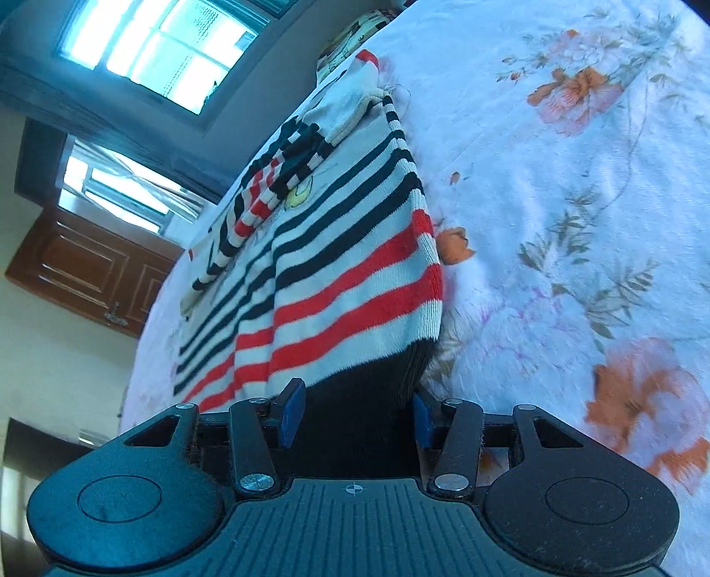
**Question:** Could you work out the distance between the point at x=437, y=309 and the collar near x=351, y=112, in centimetres?
**Answer:** Roughly 27.5 cm.

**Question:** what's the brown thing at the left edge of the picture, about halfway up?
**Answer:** it's a wooden door with a handle.

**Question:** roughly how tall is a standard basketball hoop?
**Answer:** about 10 feet, or 3 metres

**Question:** How much greater is the camera distance to the point at x=346, y=80 than to the collar near x=351, y=112, in centimetres?
**Answer:** I'd say 7.0 cm.

**Question:** Which one is closer to the lens, the point at x=437, y=309 or the point at x=145, y=371, in this image?
**Answer:** That would be the point at x=437, y=309.

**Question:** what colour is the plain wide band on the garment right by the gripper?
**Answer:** the wide band by the gripper is black.

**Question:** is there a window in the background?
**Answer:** yes, there's a bright window near the top left.

